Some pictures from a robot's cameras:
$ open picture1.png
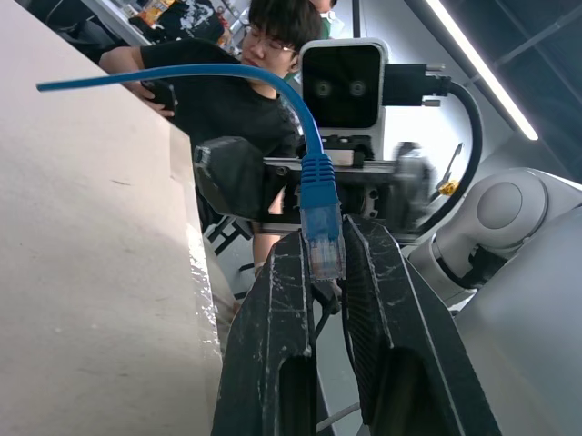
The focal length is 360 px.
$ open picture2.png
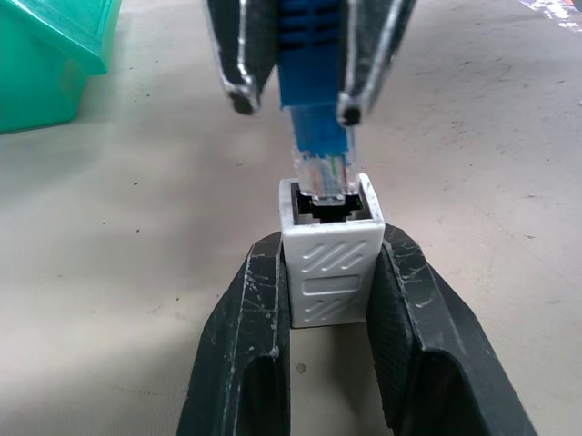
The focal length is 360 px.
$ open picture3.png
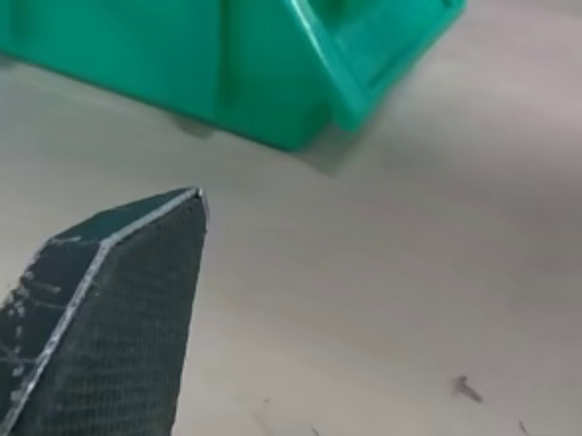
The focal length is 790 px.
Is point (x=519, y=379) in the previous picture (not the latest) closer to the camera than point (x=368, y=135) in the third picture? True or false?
true
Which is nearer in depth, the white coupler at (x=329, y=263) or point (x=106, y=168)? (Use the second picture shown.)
white coupler at (x=329, y=263)
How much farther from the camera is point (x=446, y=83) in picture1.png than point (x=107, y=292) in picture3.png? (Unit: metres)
0.096
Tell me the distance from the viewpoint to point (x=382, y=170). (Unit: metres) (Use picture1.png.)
0.158
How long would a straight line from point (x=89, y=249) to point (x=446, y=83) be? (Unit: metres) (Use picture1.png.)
0.264
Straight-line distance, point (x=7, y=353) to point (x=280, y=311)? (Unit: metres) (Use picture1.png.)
0.187
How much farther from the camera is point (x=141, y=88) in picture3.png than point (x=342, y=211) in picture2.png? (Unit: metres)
0.213
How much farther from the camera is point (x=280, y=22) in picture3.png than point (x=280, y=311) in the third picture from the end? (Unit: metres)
0.176
